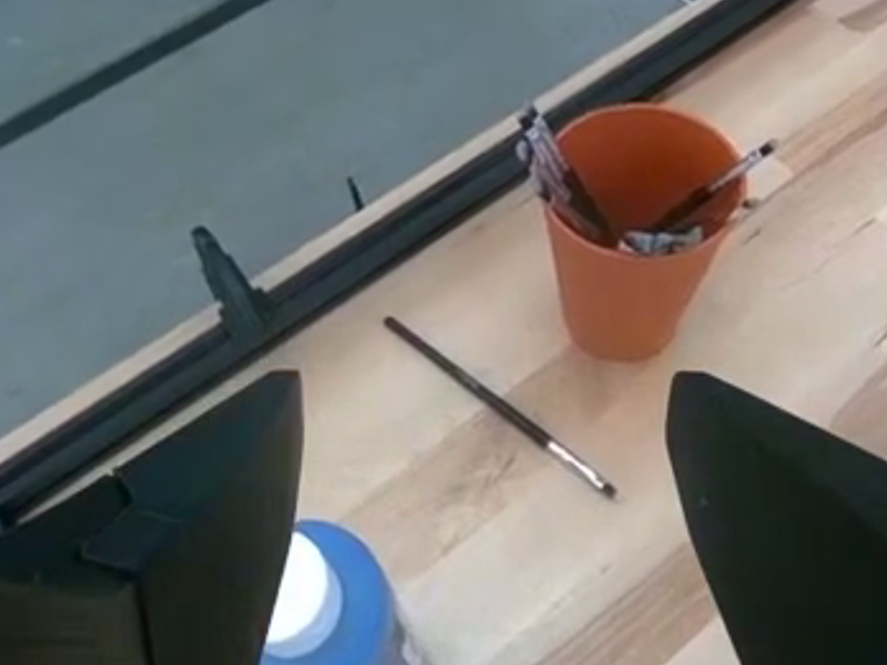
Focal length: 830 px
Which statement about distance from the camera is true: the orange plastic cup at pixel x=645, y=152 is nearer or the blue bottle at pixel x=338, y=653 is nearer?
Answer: The blue bottle is nearer
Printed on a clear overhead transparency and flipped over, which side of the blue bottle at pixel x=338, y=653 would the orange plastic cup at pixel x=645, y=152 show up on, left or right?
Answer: Left
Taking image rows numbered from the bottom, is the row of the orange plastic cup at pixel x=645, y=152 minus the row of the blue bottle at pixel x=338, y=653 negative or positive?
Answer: Positive
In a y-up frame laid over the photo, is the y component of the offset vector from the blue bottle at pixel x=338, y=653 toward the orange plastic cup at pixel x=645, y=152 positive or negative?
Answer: Positive
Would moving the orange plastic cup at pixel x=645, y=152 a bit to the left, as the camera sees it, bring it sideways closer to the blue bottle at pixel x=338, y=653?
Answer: Yes
